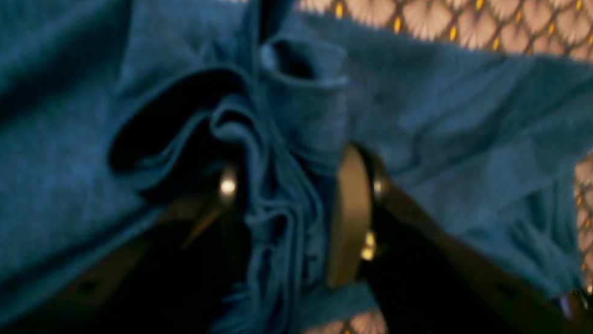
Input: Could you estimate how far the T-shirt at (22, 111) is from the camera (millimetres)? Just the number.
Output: 107
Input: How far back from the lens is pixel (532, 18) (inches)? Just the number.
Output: 8.5
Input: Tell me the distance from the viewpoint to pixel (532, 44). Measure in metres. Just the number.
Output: 0.218
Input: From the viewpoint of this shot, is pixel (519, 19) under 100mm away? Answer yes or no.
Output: No.
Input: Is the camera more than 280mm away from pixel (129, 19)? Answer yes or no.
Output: No.
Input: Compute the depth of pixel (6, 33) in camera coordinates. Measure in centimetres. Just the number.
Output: 10.1
